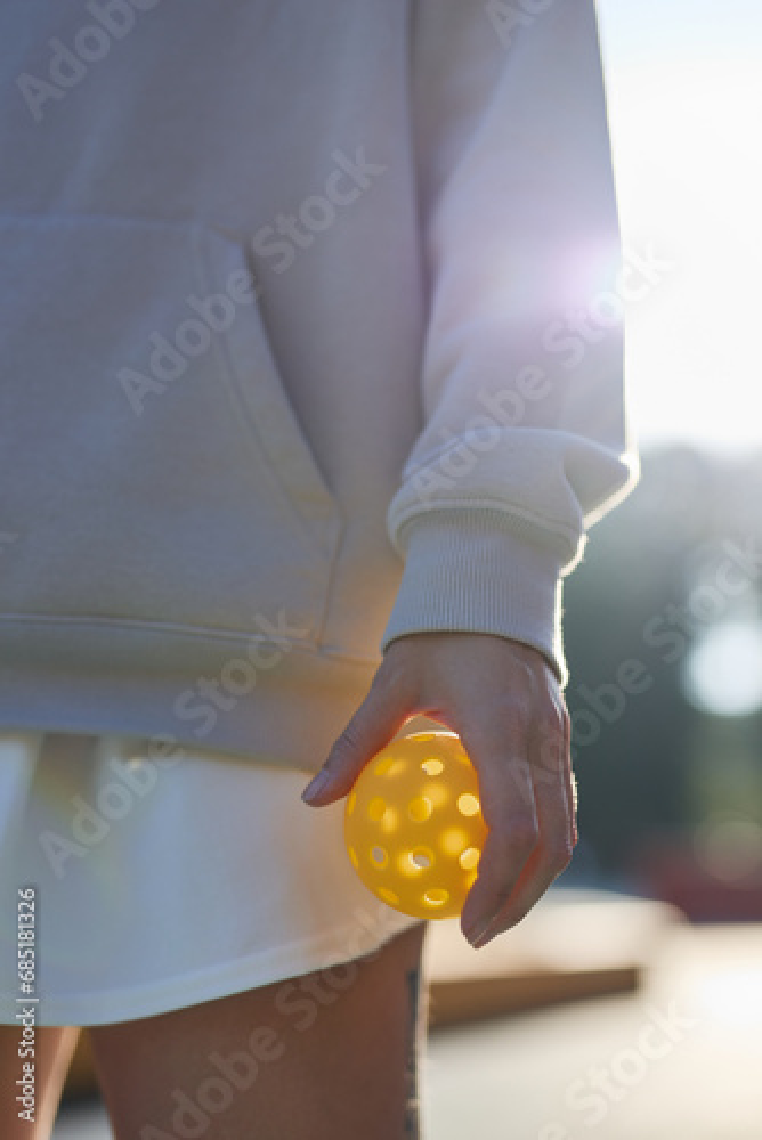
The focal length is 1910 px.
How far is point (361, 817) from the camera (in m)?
0.771
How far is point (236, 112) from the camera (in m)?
0.907
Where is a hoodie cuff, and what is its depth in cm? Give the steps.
Pixel: (480, 582)
Opposite edges: (400, 543), (560, 612)
Apparent size = √((560 - 400)² + (612 - 543)²) = 174 px
Actual size ≈ 7.3 cm
Depth = focal length × actual size / apparent size = 1910 × 7.3 / 174 = 80.1 cm
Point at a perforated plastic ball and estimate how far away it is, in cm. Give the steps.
Pixel: (418, 824)
Opposite edges: (416, 733), (418, 917)
Apparent size = √((418 - 416)² + (917 - 733)²) = 184 px
Actual size ≈ 7.3 cm
Depth = focal length × actual size / apparent size = 1910 × 7.3 / 184 = 75.8 cm
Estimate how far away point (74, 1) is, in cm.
91.6
